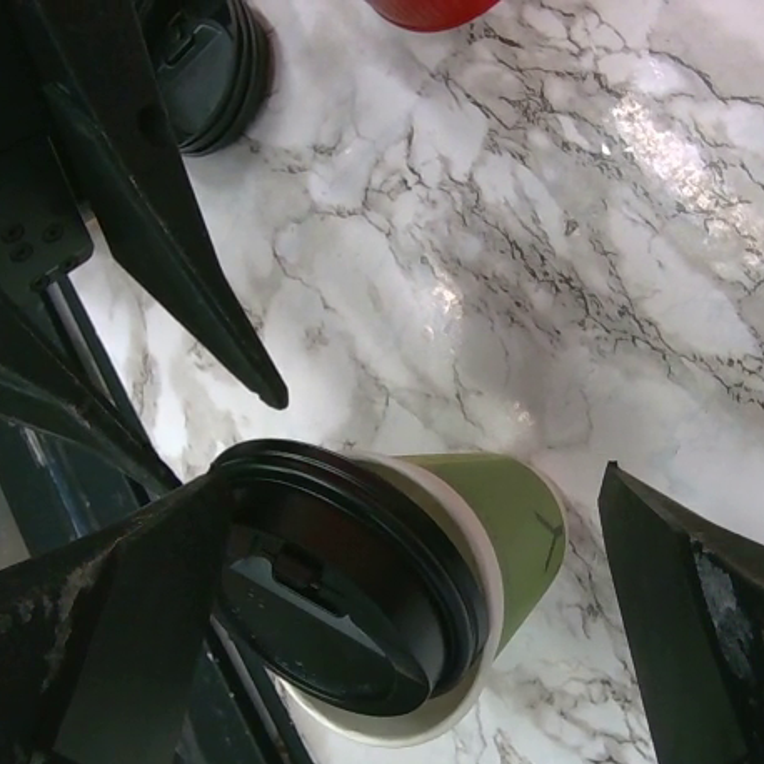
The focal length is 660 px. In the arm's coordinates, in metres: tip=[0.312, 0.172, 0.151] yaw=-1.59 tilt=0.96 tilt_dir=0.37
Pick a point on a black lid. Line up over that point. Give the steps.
Black lid: at (347, 591)
Spot straight below the gripper: (585, 446)
Gap right in the picture ≈ -0.018 m
Gap up in the picture ≈ -0.025 m
Picture right, in the arm's axes = (cos(yaw), sin(yaw)) = (cos(-1.59), sin(-1.59)) = (-0.019, -1.000)
Picture up, in the arm's axes = (-sin(yaw), cos(yaw)) = (1.000, -0.019)
Move = gap right × picture right + gap up × picture up = -0.018 × (-0.019, -1.000) + (-0.025) × (1.000, -0.019) = (-0.025, 0.018) m
Goal = tip + move = (0.312, 0.172) + (-0.025, 0.018) = (0.287, 0.190) m
Length of the move = √((-0.025)² + 0.018²) = 0.031 m
Lined up before moving (within 0.02 m)? 0.031 ≥ 0.02, so no
